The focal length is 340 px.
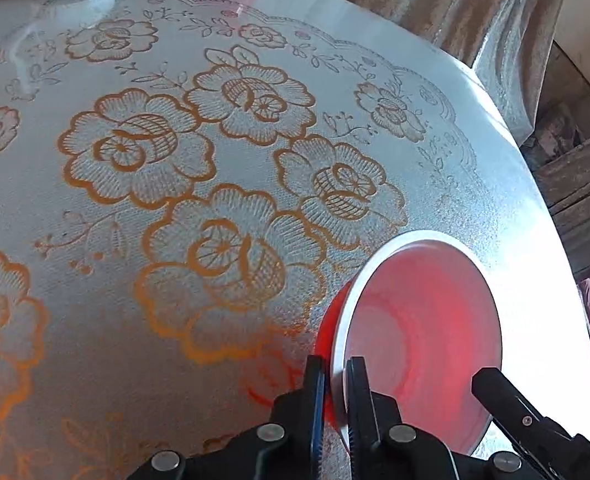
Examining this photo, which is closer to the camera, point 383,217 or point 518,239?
point 383,217

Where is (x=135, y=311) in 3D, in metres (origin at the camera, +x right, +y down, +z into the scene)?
(-0.083, 0.035, 0.159)

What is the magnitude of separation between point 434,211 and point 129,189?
252mm

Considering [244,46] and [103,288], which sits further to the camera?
[244,46]

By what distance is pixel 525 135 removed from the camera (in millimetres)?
1593

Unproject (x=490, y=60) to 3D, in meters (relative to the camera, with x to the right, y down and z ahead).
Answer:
(0.902, -0.907, 1.279)

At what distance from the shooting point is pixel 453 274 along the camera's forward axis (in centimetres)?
16.8

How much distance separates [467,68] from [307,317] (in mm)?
710

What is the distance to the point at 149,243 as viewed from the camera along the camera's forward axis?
17.9 cm

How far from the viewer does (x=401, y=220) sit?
26.9 centimetres

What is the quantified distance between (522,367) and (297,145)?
11.17 inches

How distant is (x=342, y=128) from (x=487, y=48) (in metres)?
1.513

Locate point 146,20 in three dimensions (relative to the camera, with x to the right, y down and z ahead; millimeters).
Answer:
(-160, -232, 278)

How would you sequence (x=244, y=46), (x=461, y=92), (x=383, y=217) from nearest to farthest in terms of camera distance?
(x=383, y=217) → (x=244, y=46) → (x=461, y=92)

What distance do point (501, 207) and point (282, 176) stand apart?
0.934ft

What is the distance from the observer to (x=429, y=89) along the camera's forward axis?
0.437 meters

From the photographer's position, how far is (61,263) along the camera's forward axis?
0.502 ft

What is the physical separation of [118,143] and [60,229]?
0.072 m

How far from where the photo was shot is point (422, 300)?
0.589 ft

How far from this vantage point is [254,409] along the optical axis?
6.19 inches

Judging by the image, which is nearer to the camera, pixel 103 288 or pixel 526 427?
pixel 526 427

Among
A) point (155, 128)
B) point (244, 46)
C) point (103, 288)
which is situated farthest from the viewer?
point (244, 46)

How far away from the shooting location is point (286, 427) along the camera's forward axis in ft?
0.250
